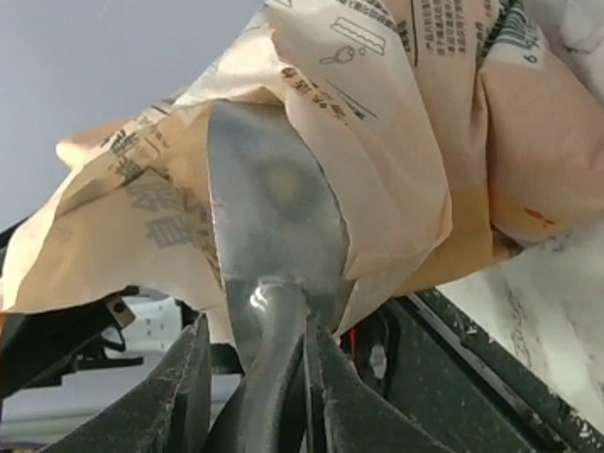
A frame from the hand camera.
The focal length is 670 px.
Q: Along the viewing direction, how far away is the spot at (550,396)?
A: 30.3 cm
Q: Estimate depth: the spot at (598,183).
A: 23.5 cm
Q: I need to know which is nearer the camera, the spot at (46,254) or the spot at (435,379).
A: the spot at (46,254)
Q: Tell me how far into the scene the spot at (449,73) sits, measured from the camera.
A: 24.1 cm
